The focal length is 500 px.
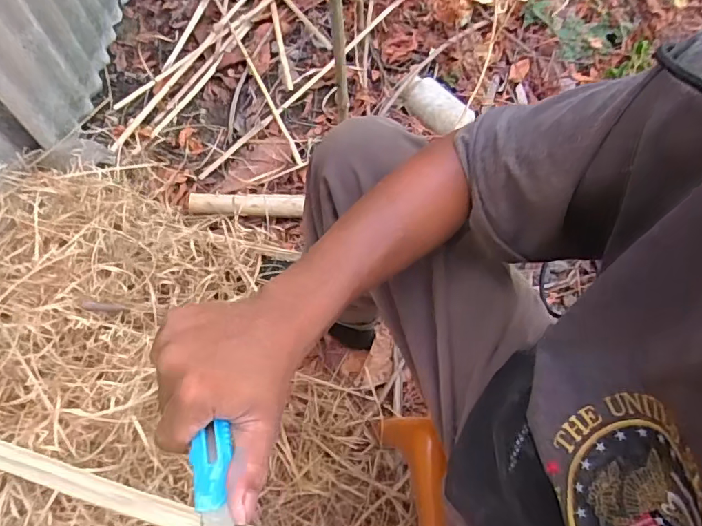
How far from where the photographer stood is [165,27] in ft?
3.83

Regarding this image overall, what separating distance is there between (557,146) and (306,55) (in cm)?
95.4

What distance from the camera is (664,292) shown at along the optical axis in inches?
11.63

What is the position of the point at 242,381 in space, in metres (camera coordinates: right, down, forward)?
(-0.063, 0.068, 0.290)

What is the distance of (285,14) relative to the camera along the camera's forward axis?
3.799 ft

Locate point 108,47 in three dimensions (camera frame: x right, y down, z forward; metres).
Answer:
(-0.547, -0.487, 1.132)

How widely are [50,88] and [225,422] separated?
2.988 feet

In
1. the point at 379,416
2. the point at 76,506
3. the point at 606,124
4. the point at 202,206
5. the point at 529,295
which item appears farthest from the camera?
the point at 202,206

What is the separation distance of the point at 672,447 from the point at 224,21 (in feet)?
3.75

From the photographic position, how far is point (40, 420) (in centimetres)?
62.8

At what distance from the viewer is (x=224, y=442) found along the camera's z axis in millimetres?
283

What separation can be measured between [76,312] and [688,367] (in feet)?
2.29

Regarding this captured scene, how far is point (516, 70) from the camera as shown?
1.15m

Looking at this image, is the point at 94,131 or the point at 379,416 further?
the point at 94,131

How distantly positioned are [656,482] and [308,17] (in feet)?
3.77

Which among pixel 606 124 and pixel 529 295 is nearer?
pixel 606 124

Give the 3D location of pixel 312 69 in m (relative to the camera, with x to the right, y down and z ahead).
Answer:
(-0.087, -0.436, 1.129)

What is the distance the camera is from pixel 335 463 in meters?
0.72

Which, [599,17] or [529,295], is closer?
[529,295]

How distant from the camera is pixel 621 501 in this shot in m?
0.36

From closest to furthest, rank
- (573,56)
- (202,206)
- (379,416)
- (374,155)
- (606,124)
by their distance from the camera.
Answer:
(606,124) → (374,155) → (379,416) → (202,206) → (573,56)

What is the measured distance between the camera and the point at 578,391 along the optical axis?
15.01 inches

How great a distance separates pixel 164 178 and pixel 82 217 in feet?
0.73
